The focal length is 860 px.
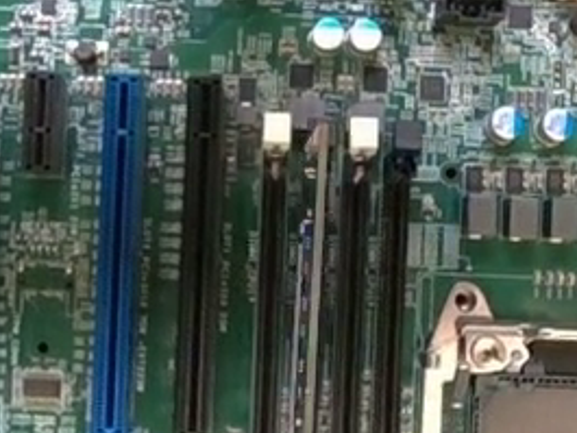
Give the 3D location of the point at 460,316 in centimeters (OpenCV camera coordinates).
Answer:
(4.4, 2.6, 22.2)

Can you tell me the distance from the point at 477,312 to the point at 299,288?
1.82 inches

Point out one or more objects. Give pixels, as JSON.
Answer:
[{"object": "ram", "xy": [310, 351]}]

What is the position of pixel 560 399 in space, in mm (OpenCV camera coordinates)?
(69, 47, 222)

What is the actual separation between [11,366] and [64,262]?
0.03 metres

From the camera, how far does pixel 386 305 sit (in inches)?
8.62

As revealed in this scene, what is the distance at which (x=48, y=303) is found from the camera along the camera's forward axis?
0.22 metres

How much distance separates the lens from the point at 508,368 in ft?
0.72

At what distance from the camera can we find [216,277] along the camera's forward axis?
0.716ft

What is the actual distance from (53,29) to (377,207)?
3.78 inches

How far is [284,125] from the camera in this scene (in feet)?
0.67

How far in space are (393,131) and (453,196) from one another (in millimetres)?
23

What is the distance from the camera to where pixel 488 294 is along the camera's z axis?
0.22m

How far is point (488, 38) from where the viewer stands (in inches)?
8.87

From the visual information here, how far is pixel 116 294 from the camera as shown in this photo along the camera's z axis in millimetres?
212
